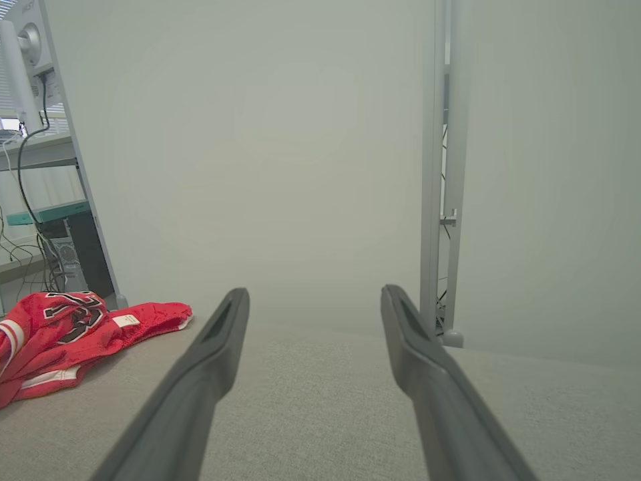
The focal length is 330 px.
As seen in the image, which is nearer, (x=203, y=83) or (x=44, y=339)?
(x=44, y=339)

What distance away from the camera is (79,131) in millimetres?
900

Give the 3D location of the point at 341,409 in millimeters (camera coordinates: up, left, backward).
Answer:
(-163, -20, -306)

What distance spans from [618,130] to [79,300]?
2.713 feet

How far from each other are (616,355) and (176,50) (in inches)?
41.82

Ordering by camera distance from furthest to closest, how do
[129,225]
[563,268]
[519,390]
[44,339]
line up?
[129,225] → [563,268] → [44,339] → [519,390]

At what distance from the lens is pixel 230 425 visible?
0.294 meters

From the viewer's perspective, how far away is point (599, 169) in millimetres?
530

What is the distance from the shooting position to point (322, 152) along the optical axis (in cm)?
68.7

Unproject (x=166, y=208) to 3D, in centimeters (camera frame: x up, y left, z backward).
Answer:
(8.4, 40.5, -86.4)

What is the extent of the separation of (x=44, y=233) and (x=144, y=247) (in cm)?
77.5

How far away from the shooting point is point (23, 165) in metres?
1.098

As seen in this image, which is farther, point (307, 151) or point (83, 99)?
point (83, 99)

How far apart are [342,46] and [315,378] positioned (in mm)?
575

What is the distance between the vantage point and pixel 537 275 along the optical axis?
59.8 cm

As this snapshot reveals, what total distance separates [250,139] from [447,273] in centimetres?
50.2

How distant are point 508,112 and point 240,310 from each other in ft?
2.031

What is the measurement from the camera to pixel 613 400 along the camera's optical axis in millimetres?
306

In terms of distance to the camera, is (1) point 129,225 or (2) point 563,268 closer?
(2) point 563,268

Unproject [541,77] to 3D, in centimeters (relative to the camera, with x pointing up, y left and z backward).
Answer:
(25.4, -34.5, -53.5)

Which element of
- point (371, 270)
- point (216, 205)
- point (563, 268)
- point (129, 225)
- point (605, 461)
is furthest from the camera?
point (129, 225)

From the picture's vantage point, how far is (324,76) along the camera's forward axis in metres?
0.650

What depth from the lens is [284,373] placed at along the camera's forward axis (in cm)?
37.1
